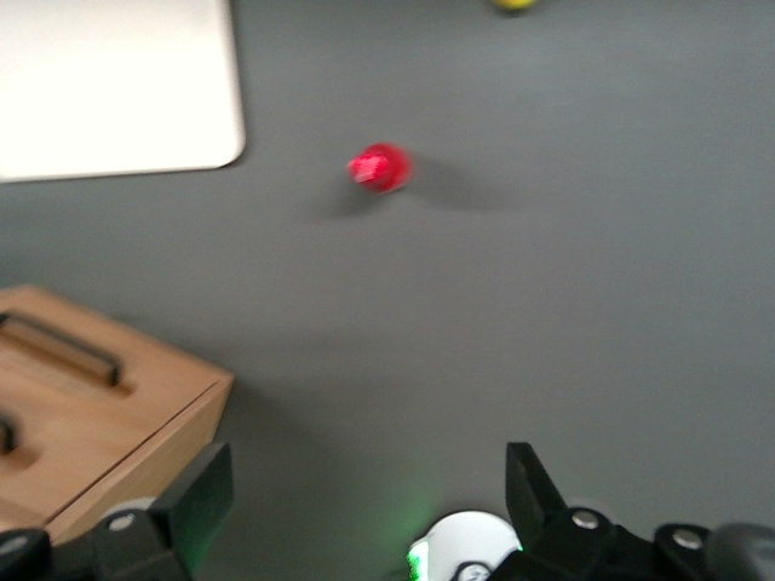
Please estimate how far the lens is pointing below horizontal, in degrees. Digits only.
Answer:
76
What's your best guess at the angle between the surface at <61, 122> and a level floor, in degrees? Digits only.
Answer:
1
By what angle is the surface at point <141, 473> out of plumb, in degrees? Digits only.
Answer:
2
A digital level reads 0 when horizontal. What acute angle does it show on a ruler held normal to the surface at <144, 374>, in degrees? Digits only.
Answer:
2
